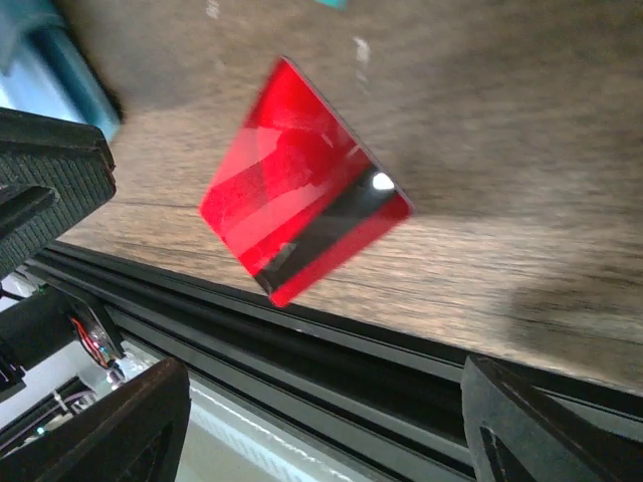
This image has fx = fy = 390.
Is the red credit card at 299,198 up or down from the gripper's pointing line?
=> up
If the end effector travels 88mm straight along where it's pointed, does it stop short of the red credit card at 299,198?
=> no
